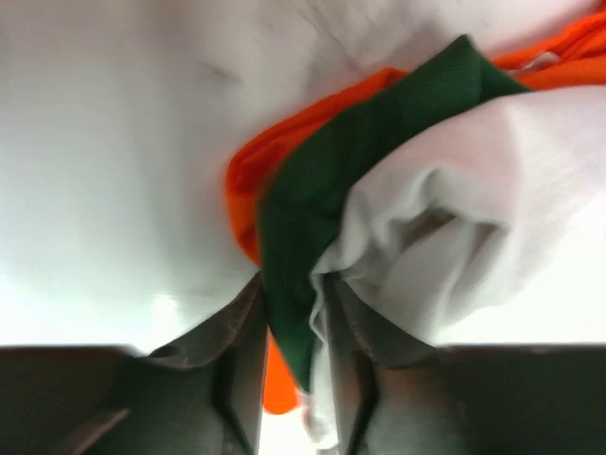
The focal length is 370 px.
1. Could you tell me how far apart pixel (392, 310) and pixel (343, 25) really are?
approx. 9.9cm
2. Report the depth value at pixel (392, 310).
approx. 13.7cm
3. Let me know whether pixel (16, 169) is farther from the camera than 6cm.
yes
